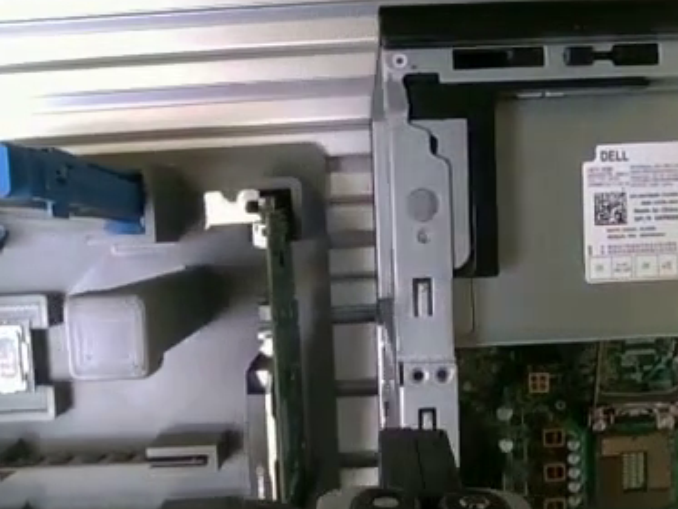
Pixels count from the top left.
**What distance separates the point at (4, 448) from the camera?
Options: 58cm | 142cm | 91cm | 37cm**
37cm

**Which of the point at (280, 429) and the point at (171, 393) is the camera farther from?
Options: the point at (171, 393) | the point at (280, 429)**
the point at (171, 393)

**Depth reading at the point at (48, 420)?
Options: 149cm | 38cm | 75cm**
38cm

